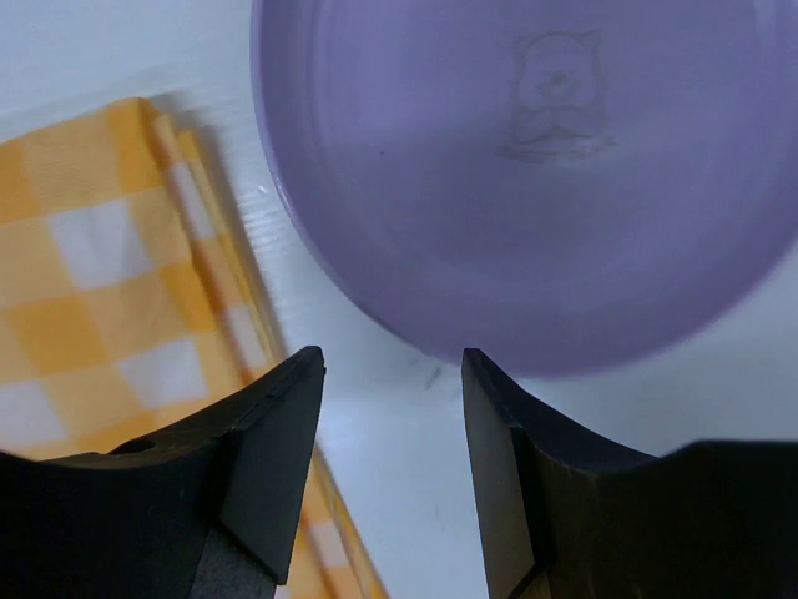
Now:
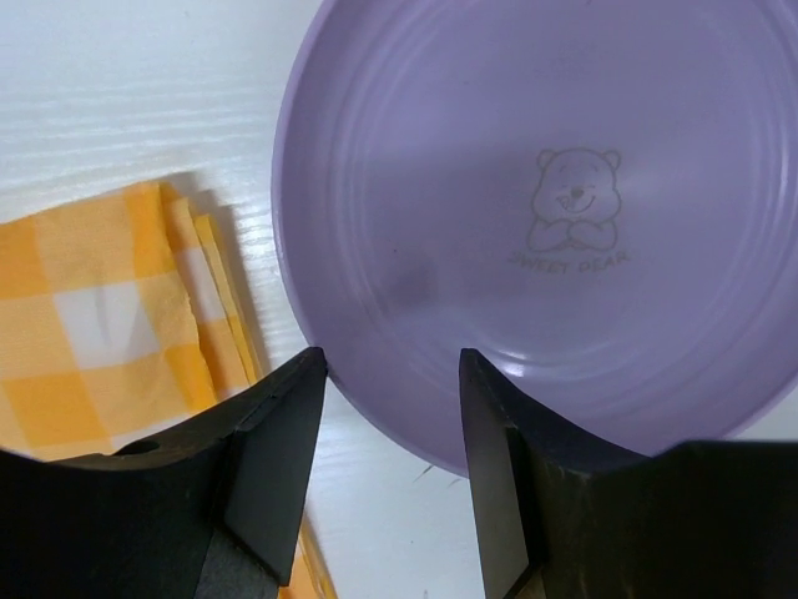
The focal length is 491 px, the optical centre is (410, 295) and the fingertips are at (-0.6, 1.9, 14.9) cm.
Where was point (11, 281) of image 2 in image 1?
[3, 206]
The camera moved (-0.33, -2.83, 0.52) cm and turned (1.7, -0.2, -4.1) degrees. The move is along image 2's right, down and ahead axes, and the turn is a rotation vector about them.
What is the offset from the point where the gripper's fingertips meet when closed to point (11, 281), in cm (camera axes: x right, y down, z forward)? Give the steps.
Same point in image 1: (3, 206)
Lens distortion: small
Corrected for the turn = (3, 206) rotated by (-1.7, 0.2, 4.1) degrees = (15, 193)
Parallax in y = 193 - 281 = -88 px
Pixels from centre = 193 - 295 = -102 px
Depth = (focal length × move down - pixels from centre × move ahead) / parallax = (491 × (-2.83) - (-102) × 0.52) / (-88) = (-1389.53 - (-53.04)) / (-88) = -1336.49 / (-88) = 15.2 cm
Right of the camera ≈ -12.5 cm
Down from the camera ≈ -0.5 cm
From the fingertips = (right, down, depth) - fingertips = (-12.5, -0.5, 15.2) - (-0.6, 1.9, 14.9) = (-11.9, -2.4, 0.3) cm
Between the fingers? no
